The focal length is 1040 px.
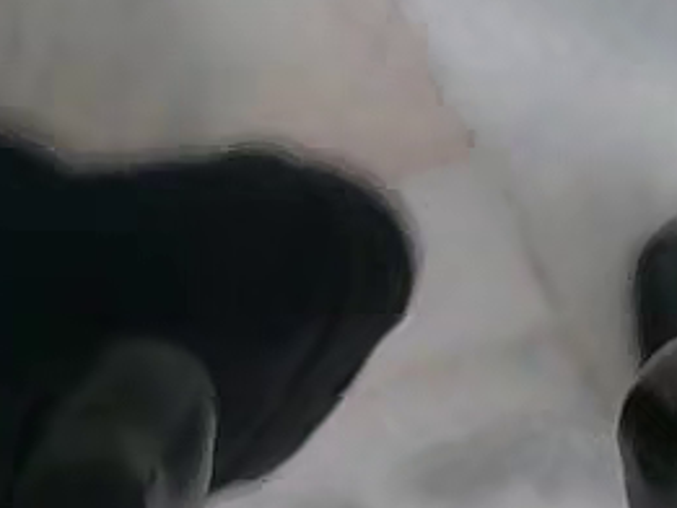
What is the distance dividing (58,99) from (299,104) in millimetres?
136

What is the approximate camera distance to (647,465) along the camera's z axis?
9.2 cm

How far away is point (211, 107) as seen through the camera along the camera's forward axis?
588 mm

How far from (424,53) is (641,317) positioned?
184mm

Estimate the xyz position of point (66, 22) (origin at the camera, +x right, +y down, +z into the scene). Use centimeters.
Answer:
(-15.0, -12.6, 59.2)

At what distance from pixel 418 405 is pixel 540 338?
0.08m

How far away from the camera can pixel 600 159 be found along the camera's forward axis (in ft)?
1.87

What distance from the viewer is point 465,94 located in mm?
573

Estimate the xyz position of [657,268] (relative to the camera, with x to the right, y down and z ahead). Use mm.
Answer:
(170, 8, 557)

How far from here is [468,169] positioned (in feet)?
1.90

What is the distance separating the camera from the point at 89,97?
59.4cm

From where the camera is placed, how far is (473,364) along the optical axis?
592mm

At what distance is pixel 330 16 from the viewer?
0.58 metres

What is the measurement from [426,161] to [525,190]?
56 mm

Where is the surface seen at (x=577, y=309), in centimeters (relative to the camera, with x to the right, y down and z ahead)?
(13.3, 3.2, 58.2)

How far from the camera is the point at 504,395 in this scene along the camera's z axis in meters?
0.59
